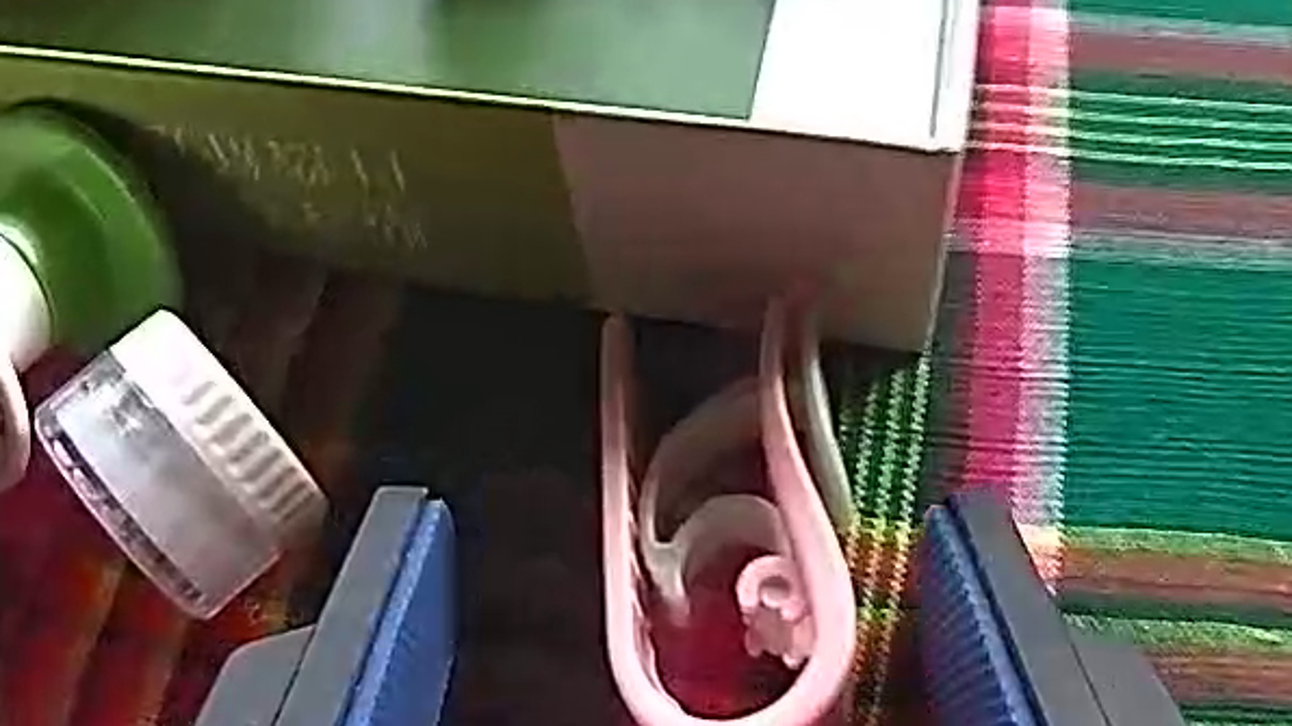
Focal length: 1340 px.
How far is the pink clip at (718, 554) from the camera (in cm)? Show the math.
Physical size ≈ 2.2 cm
Opposite edges: (604, 559), (844, 549)
Size in the image = √((844 − 604)² + (559 − 549)²) = 240 px
Depth = focal length × physical size / size in the image = 1340 × 2.2 / 240 = 12.3 cm
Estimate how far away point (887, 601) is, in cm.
12.7
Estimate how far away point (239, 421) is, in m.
0.12
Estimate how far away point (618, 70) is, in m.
0.17
